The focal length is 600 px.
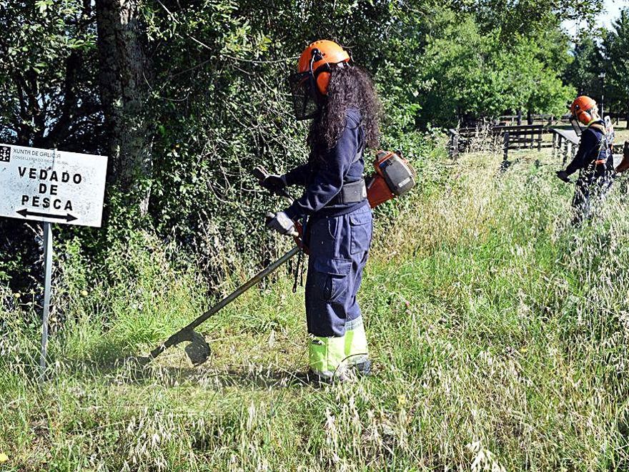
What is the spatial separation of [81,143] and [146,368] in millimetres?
3061

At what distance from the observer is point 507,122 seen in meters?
42.7

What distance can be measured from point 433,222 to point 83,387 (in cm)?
354

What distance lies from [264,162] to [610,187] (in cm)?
443

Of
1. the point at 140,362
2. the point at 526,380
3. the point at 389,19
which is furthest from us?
the point at 389,19

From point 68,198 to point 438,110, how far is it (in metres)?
31.2

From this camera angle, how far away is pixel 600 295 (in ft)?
12.9

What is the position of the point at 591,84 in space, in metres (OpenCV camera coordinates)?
(22.80, -12.44, 49.53)

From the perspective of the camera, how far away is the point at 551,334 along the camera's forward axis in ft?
12.5

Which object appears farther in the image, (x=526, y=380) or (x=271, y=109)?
(x=271, y=109)

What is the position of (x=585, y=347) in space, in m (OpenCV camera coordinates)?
(1.63, 0.67, 3.63)

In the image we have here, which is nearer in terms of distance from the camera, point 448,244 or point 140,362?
point 140,362

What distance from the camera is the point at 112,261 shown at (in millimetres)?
5387

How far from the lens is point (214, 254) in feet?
18.5

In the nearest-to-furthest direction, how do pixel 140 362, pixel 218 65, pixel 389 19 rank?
pixel 140 362
pixel 218 65
pixel 389 19

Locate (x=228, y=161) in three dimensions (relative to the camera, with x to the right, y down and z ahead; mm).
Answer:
(-857, -743, 5988)

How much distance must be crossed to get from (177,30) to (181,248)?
7.19 feet

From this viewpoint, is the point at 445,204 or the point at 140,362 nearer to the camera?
the point at 140,362

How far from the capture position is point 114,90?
5.23m

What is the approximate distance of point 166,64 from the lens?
208 inches

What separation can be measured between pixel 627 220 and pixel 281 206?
3.28m

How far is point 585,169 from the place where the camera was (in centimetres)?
736

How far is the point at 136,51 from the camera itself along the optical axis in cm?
516
